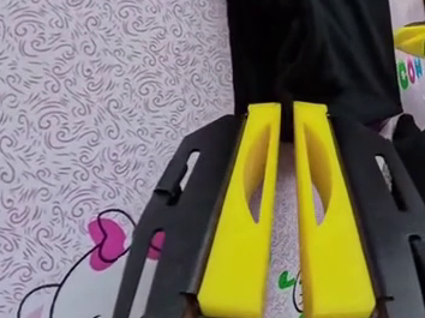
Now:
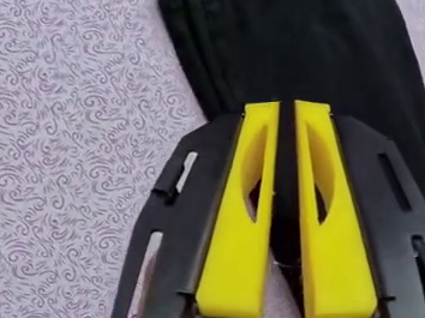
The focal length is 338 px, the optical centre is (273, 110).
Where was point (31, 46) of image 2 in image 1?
out of view
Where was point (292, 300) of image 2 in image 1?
hidden
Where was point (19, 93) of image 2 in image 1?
out of view
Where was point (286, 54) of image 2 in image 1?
out of view
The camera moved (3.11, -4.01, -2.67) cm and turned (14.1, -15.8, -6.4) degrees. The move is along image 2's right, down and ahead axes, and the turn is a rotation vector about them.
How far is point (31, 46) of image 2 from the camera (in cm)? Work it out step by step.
Same point in image 1: out of view, so can't triangulate
Depth by eye ≈ 14.3 cm
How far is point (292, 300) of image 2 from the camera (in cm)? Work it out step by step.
Same point in image 1: hidden, so can't triangulate
Depth by eye ≈ 20.9 cm
